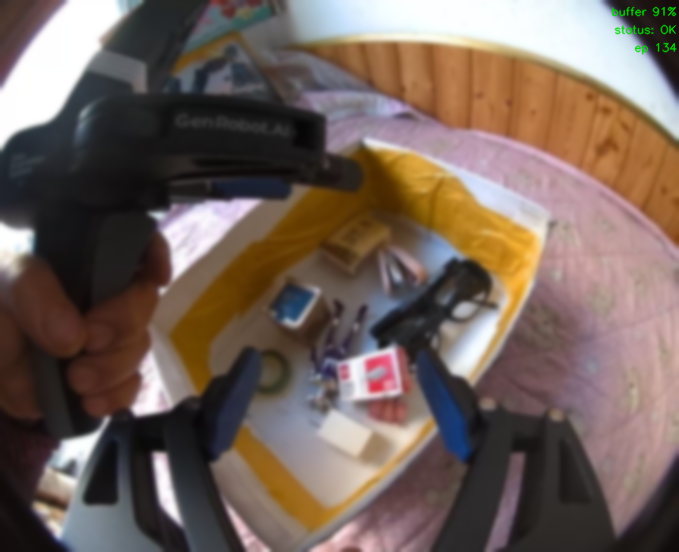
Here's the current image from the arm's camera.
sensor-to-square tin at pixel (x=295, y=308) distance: 0.242 meters
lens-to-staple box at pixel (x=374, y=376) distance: 0.202 meters
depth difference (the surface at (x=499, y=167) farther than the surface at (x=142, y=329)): 0.297 meters
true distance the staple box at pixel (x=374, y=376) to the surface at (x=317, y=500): 0.131 meters
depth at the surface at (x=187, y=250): 0.417 meters
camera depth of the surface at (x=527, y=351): 0.213 meters
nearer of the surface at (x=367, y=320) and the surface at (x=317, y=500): the surface at (x=317, y=500)
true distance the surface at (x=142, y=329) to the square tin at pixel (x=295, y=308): 0.161 meters
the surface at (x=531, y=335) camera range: 0.220 meters
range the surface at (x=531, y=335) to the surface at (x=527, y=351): 0.020 meters
